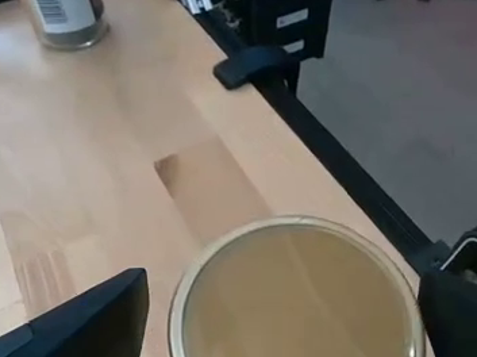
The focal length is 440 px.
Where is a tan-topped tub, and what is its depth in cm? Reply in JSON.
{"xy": [295, 329], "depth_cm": 10.0}
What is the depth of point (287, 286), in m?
0.106
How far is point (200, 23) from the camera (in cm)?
36.2
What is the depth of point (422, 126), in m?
1.392
